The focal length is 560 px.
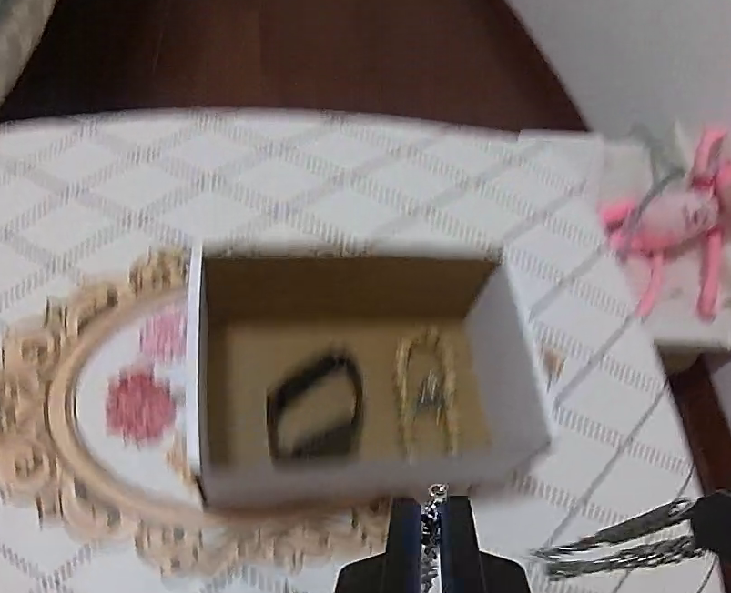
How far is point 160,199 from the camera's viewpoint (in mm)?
381

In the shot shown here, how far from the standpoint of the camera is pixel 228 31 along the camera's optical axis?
4.125ft

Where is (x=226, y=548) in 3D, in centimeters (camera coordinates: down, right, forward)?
(12.9, -7.6, 26.5)

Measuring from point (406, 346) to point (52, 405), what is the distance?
0.22 metres

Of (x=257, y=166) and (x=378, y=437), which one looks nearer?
(x=378, y=437)

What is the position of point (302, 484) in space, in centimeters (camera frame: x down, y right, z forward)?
(8.8, -3.1, 25.4)

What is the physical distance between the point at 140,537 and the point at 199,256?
15.0 centimetres

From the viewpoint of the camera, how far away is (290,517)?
0.28 metres

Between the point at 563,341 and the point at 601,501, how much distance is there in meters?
0.12

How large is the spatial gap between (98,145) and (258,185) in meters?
0.14

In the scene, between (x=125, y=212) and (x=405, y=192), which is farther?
(x=405, y=192)

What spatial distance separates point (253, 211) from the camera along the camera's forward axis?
0.39 meters

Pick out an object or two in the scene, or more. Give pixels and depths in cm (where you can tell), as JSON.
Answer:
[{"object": "open white cardboard box", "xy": [239, 486], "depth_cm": 24.5}, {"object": "thin silver chain", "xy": [432, 549]}, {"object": "pink plush toy", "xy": [685, 213], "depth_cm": 77.7}, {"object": "beaded gold bracelet", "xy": [426, 386]}, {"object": "black band", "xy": [317, 404]}]

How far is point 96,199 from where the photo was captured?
37.1 cm

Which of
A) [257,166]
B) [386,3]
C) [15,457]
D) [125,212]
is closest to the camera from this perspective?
[15,457]

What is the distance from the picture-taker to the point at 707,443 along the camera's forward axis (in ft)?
2.78

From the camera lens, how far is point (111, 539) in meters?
0.25

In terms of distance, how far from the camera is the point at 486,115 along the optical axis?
4.143 feet
